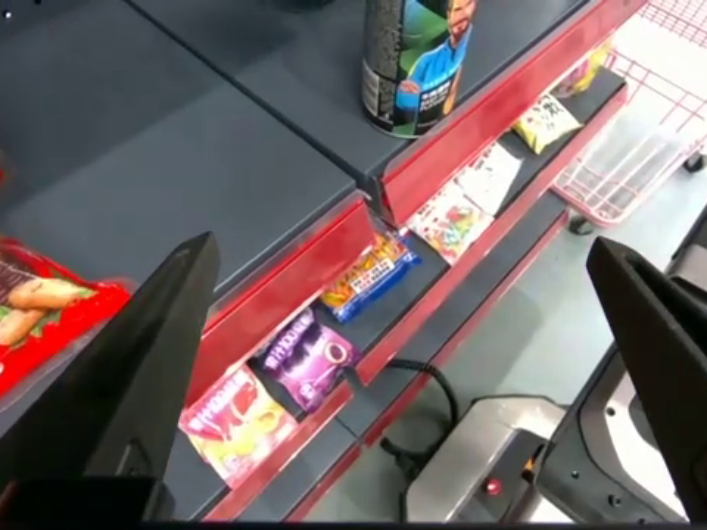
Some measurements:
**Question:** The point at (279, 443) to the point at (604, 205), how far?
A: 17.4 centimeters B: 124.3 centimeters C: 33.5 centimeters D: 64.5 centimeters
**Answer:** B

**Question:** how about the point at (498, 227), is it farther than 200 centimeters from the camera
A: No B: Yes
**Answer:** A

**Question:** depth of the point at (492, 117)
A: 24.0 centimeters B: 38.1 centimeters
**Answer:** B

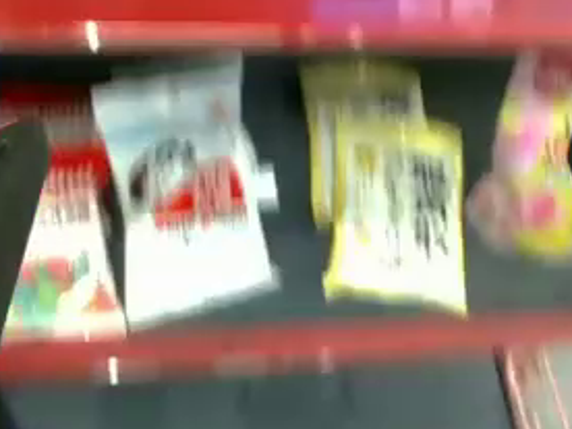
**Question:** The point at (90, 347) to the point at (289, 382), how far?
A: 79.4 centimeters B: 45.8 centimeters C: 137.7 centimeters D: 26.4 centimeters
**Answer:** B

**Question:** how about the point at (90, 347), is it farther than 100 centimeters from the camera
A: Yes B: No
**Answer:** B

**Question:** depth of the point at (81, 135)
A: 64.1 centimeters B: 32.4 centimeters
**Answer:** A

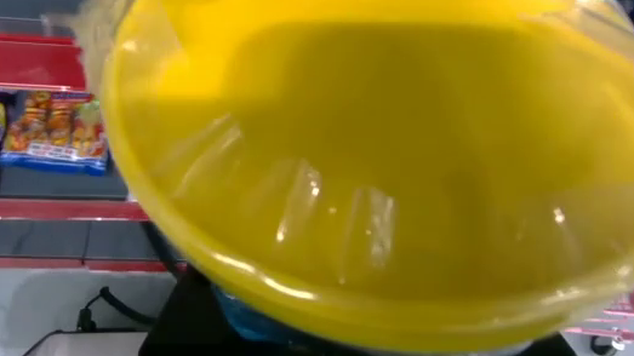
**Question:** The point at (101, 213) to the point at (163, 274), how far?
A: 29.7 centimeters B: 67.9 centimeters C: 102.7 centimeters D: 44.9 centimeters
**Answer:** D

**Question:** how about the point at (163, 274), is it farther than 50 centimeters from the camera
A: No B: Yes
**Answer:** B

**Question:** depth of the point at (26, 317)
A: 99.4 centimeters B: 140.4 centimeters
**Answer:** A

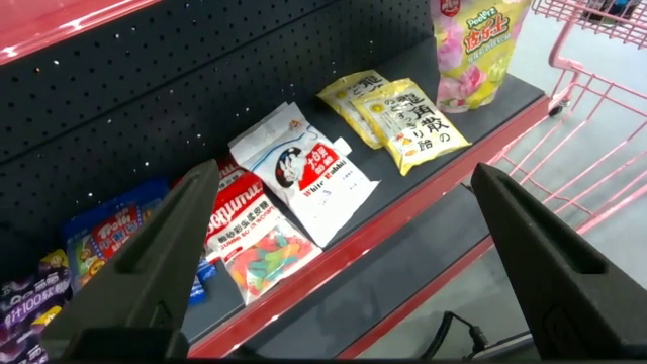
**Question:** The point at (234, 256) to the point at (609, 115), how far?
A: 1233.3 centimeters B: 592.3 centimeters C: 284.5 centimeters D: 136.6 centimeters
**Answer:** D

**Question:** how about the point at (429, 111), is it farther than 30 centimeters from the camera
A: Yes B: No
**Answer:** A

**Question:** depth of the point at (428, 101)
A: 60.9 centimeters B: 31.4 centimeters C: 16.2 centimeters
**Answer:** A

